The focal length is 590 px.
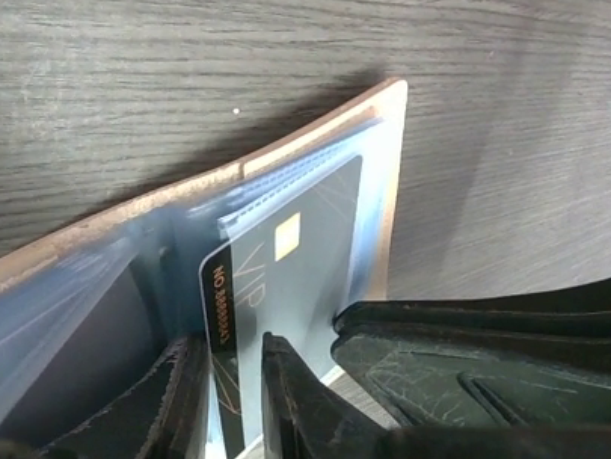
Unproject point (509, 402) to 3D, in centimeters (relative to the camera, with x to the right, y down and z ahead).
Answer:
(5.6, 4.8, 16.7)

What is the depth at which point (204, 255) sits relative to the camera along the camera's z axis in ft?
0.418

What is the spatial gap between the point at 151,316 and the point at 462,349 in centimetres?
8.2

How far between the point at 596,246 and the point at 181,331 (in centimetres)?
32.6

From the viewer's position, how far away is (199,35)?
0.119 meters

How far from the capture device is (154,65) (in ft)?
0.375

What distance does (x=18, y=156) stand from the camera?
101mm

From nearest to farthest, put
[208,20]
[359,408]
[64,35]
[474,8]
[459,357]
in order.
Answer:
[64,35]
[208,20]
[459,357]
[474,8]
[359,408]

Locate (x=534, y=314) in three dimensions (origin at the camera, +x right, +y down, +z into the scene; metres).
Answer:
(0.066, 0.025, 0.176)

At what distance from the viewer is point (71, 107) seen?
105mm

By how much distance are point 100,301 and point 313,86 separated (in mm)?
72

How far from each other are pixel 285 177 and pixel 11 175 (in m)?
0.060

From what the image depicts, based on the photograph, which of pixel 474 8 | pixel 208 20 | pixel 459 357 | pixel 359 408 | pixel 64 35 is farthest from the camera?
pixel 359 408

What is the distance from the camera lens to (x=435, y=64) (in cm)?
18.2

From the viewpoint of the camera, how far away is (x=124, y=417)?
0.085 metres

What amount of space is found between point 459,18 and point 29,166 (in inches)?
5.19

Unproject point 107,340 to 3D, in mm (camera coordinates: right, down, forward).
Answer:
(-44, 24, 126)

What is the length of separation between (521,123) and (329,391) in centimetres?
17.4

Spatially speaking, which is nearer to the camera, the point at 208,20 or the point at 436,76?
the point at 208,20

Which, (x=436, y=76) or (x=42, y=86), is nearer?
(x=42, y=86)

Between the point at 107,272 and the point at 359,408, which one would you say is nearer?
the point at 107,272

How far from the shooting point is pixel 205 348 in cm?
13.1

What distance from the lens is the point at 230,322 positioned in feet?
0.456
